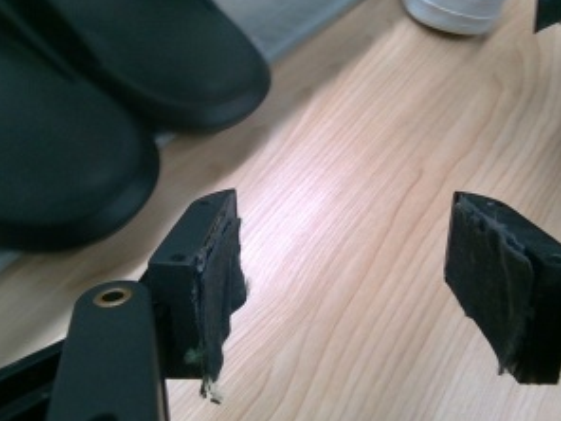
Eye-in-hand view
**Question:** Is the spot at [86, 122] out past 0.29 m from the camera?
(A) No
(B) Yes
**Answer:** A

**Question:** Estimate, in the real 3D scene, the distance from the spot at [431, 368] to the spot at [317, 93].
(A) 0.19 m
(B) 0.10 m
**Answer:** A

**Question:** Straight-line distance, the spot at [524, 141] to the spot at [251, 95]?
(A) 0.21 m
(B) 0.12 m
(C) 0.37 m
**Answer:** A

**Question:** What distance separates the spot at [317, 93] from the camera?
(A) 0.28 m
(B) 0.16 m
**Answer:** A

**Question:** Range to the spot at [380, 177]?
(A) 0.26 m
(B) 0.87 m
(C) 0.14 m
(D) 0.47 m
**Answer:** A

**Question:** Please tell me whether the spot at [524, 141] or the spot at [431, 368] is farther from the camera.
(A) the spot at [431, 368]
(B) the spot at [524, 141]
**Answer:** B

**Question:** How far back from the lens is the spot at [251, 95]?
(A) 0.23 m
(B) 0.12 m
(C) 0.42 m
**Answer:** A

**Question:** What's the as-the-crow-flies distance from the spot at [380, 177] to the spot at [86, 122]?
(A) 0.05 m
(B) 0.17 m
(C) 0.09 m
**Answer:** B

